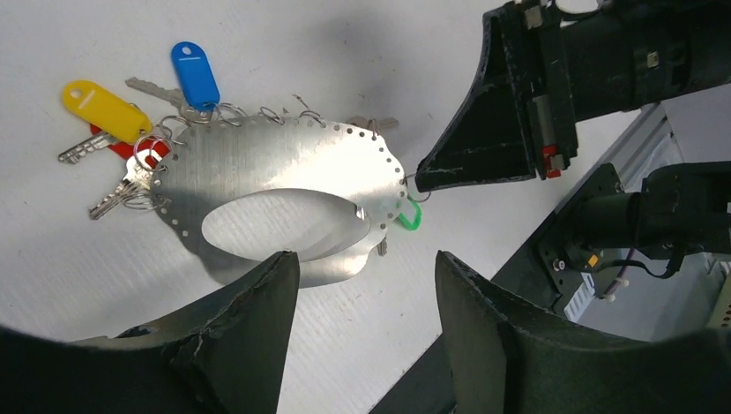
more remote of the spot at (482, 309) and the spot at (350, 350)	spot at (350, 350)
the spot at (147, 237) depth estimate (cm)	25
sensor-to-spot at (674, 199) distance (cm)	35
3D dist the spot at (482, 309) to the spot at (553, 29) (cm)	17
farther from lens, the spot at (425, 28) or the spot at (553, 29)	spot at (425, 28)
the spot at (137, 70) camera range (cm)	26
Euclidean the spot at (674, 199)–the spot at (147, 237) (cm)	44
